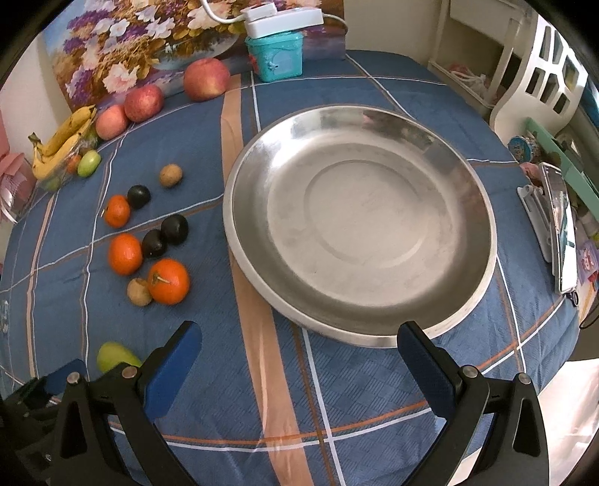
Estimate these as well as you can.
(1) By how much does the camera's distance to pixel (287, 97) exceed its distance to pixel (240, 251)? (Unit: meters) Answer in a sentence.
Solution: Relative to pixel (240, 251), pixel (287, 97) is further back by 0.107 meters.
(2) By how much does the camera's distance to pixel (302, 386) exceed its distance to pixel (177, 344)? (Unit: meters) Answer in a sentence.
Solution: Relative to pixel (177, 344), pixel (302, 386) is further back by 0.062 meters.
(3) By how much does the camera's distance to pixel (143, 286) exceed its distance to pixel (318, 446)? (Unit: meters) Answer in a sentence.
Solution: Relative to pixel (318, 446), pixel (143, 286) is further back by 0.039 meters.
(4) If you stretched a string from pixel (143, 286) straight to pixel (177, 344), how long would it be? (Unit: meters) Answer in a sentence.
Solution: A string stretched from pixel (143, 286) to pixel (177, 344) would measure 0.115 meters.
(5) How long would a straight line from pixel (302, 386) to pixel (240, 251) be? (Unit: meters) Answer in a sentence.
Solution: The 3D distance between pixel (302, 386) and pixel (240, 251) comes to 0.102 meters.
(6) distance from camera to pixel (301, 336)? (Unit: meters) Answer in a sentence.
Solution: In camera coordinates, pixel (301, 336) has a depth of 0.155 meters.
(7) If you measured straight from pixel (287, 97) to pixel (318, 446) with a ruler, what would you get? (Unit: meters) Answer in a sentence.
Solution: The distance of pixel (287, 97) from pixel (318, 446) is about 0.374 meters.
